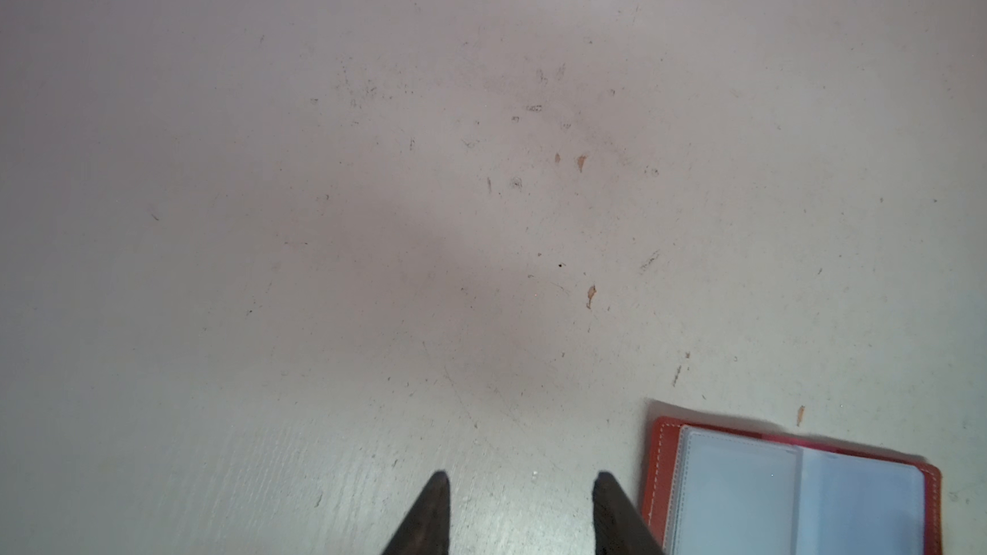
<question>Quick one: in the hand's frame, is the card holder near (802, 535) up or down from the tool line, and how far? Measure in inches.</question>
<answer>down by 3.8</answer>
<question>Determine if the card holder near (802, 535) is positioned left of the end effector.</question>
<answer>nope</answer>
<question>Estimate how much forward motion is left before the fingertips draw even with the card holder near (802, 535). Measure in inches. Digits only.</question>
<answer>2.0</answer>
